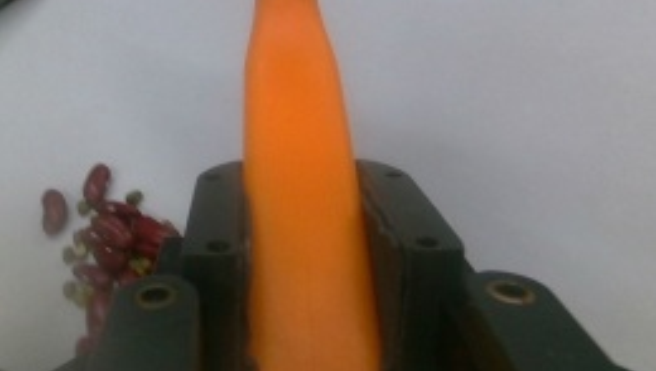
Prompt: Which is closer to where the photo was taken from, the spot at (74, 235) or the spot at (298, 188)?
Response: spot at (298, 188)

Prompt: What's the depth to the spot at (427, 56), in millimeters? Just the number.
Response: 225

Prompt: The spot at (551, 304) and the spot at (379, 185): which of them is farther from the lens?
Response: spot at (379, 185)

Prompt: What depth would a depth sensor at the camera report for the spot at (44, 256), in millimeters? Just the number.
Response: 166

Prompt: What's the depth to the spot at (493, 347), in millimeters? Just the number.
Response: 65

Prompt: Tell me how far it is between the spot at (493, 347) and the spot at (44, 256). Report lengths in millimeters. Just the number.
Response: 149

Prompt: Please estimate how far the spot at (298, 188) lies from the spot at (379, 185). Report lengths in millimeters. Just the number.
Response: 15

